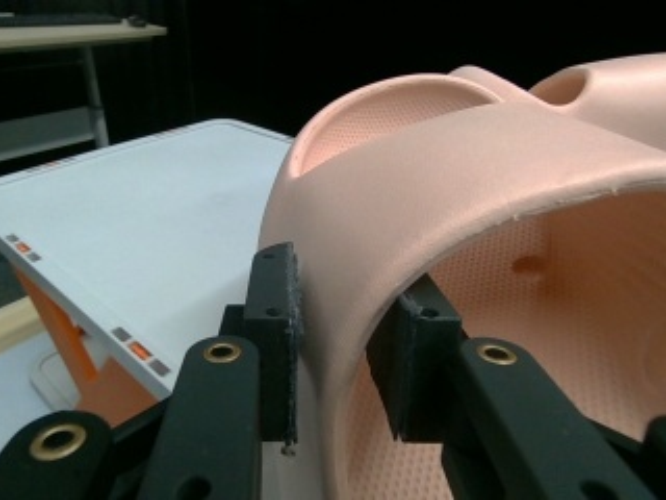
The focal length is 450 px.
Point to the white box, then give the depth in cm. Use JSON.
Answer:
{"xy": [150, 228], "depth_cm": 25.8}

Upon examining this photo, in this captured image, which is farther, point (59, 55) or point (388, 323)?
point (59, 55)

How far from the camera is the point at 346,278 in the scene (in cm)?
8.5

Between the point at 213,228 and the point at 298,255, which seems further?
the point at 213,228

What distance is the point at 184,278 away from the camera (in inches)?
8.65

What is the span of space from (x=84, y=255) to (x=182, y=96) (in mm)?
2601

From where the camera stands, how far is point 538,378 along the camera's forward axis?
0.066 meters

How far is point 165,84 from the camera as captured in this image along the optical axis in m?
2.433

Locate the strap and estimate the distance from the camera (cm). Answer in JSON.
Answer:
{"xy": [433, 196], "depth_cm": 8.5}

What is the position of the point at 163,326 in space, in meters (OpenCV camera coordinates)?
(-0.074, 0.033, 0.191)

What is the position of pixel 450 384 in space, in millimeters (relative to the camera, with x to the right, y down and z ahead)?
(18, 21, 74)

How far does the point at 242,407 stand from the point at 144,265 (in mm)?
191

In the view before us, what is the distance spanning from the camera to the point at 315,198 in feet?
0.364

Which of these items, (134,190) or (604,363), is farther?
(134,190)

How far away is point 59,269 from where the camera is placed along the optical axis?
21.4 cm

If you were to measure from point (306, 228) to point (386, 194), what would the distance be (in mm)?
24

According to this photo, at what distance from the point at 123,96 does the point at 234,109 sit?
0.837 m

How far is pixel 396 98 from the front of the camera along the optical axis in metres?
0.175

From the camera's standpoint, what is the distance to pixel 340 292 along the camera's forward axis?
8.5 cm
